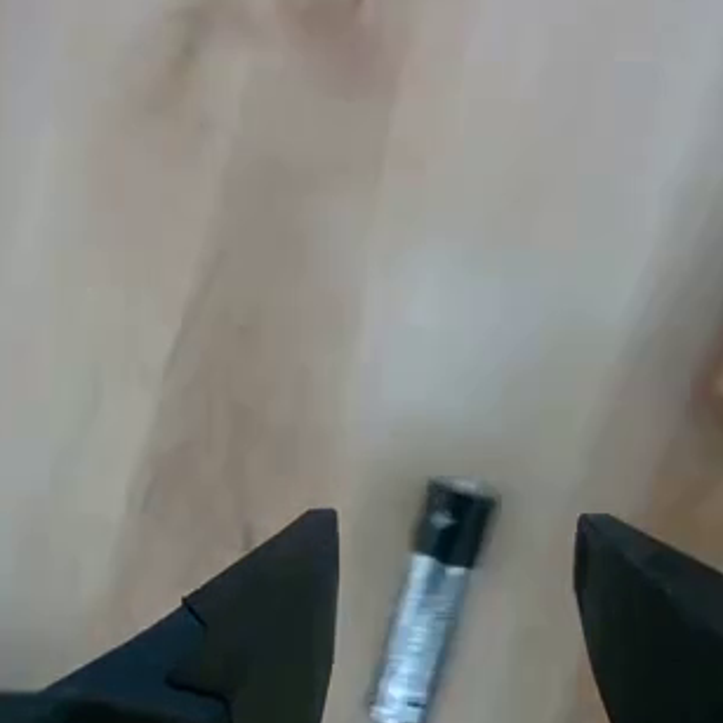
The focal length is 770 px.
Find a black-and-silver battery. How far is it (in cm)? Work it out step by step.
Pixel: (460, 500)
Endpoints: (400, 594), (459, 612)
Size in pixels = √((459 - 400)² + (612 - 594)²) = 62 px
Real size ≈ 1.3 cm
Distance from the camera = focal length × real size / size in pixels = 770 × 1.3 / 62 = 16.1 cm
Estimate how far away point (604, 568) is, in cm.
9.4
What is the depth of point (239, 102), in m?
0.16
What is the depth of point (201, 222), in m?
0.16
